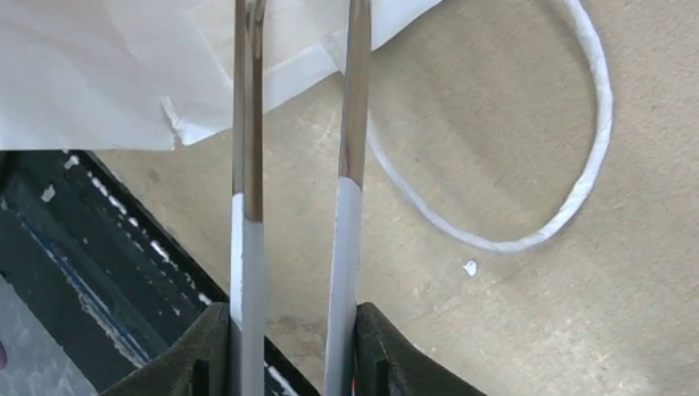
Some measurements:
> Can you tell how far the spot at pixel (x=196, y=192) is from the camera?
about 275 millimetres
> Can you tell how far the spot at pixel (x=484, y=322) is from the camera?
about 224 millimetres
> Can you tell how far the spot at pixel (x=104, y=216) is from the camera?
about 301 millimetres
